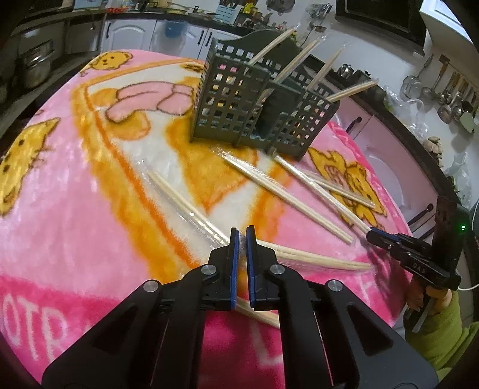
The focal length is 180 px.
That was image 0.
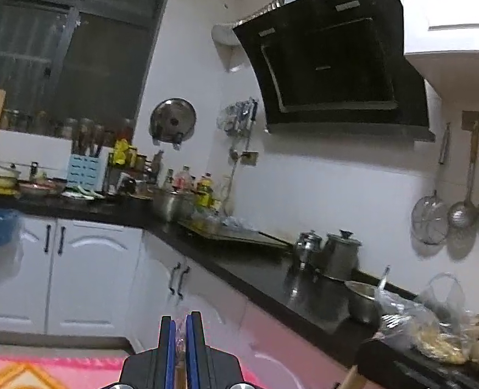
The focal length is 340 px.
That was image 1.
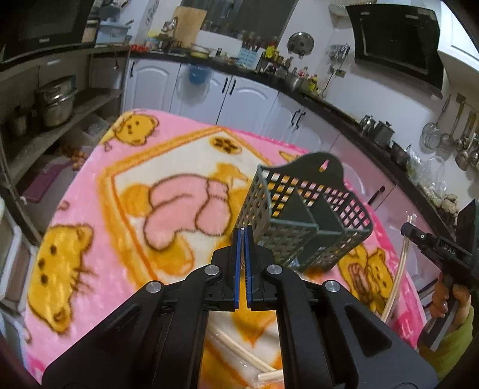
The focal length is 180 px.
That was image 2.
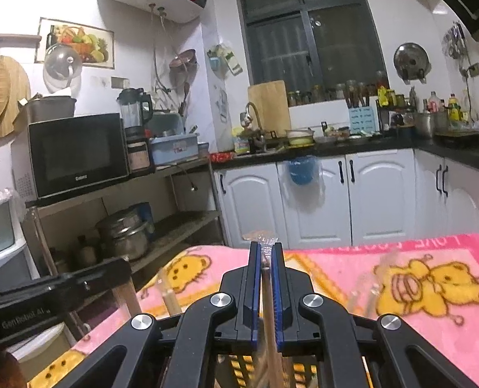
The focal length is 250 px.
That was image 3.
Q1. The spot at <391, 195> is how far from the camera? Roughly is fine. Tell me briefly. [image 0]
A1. I'd estimate 429mm.

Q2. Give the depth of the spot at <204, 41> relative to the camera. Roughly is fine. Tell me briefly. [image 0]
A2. Its depth is about 1062mm.

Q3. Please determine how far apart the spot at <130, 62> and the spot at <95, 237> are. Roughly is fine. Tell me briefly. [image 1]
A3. They're about 1242mm apart.

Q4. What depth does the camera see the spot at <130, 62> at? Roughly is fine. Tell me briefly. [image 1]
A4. Around 2030mm.

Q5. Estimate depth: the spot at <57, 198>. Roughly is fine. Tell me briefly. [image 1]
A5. Maybe 1423mm.

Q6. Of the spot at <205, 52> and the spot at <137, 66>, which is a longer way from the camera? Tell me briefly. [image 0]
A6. The spot at <205, 52> is the farther one.

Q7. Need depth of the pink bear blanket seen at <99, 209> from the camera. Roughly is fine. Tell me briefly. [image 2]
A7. I'd say 215mm.

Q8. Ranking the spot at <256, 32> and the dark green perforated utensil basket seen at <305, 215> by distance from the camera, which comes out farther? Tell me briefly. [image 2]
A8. the spot at <256, 32>

